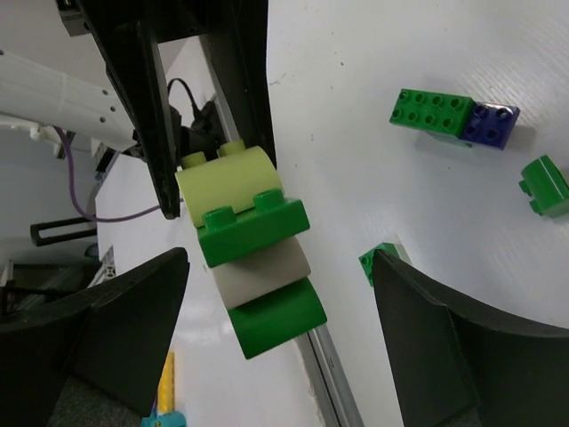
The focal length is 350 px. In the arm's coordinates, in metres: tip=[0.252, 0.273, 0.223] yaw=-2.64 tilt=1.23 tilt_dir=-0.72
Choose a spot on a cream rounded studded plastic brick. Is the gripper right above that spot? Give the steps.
Cream rounded studded plastic brick: at (244, 279)
Going straight down, the gripper lands at: (455, 272)
Offset right in the image: about 0.019 m (as if seen from straight overhead; perspective puts the point's pixel left of the landing spot)
Offset up in the image: about -0.011 m
Image right, in the arm's axes = (cos(yaw), sin(yaw)) = (cos(-2.64), sin(-2.64)) = (-0.877, -0.481)
Image up, in the arm's axes = (-sin(yaw), cos(yaw)) = (0.481, -0.877)
Move = offset right * image right + offset up * image up = 0.019 * (-0.877, -0.481) + (-0.011) * (0.481, -0.877) = (-0.022, 0.001) m
New position = tip + move = (0.252, 0.273) + (-0.022, 0.001) = (0.230, 0.274) m
Length of the move = sqrt((-0.022)^2 + 0.001^2) = 0.022 m
Lined up (within 0.02 m)? 0.022 >= 0.02, so no
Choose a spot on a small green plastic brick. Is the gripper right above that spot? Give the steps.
Small green plastic brick: at (431, 111)
Going straight down, the gripper lands at: (455, 272)
Offset right in the image: about 0.009 m (as if seen from straight overhead; perspective puts the point's pixel left of the landing spot)
Offset up in the image: about 0.129 m
Image right, in the arm's axes = (cos(yaw), sin(yaw)) = (cos(-2.64), sin(-2.64)) = (-0.877, -0.481)
Image up, in the arm's axes = (-sin(yaw), cos(yaw)) = (0.481, -0.877)
Move = offset right * image right + offset up * image up = 0.009 * (-0.877, -0.481) + 0.129 * (0.481, -0.877) = (0.054, -0.117) m
New position = tip + move = (0.252, 0.273) + (0.054, -0.117) = (0.306, 0.156) m
Length of the move = sqrt(0.054^2 + (-0.117)^2) = 0.129 m
Lined up (within 0.02 m)? 0.129 >= 0.02, so no
